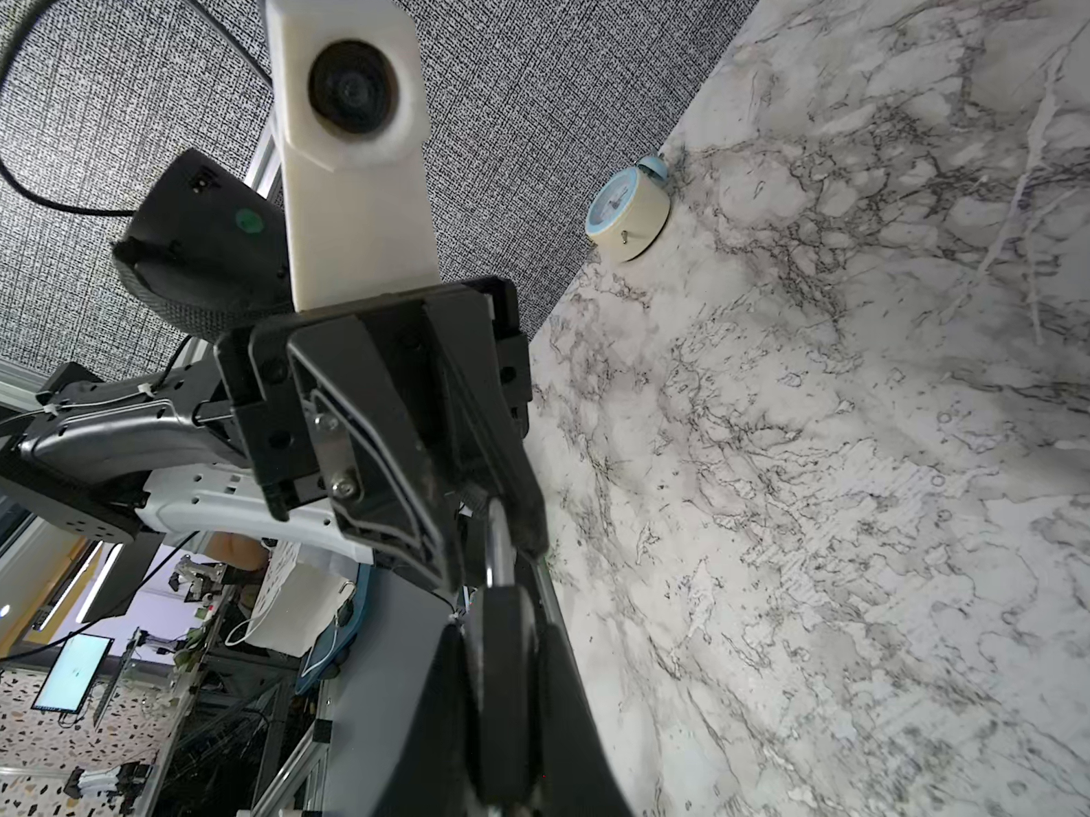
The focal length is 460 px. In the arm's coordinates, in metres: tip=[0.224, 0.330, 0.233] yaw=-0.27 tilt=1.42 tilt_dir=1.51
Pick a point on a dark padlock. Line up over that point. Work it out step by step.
Dark padlock: at (504, 663)
Going straight down, the gripper lands at: (946, 784)
Gap right in the image ≈ 0.016 m, ignoring height (the point only appears left of the landing spot because of the viewpoint)
Gap up in the image ≈ -0.009 m, ignoring height (the point only appears above the landing spot because of the viewpoint)
Image right, in the arm's axes = (cos(yaw), sin(yaw)) = (cos(-0.27), sin(-0.27)) = (0.964, -0.267)
Image up, in the arm's axes = (-sin(yaw), cos(yaw)) = (0.267, 0.964)
Move = gap right * image right + gap up * image up = 0.016 * (0.964, -0.267) + (-0.009) * (0.267, 0.964) = (0.013, -0.013) m
Goal = tip + move = (0.224, 0.330) + (0.013, -0.013) = (0.237, 0.317) m
Length of the move = sqrt(0.013^2 + (-0.013)^2) = 0.018 m
Lined up to begin with (within 0.02 m)? 0.018 < 0.02, so yes
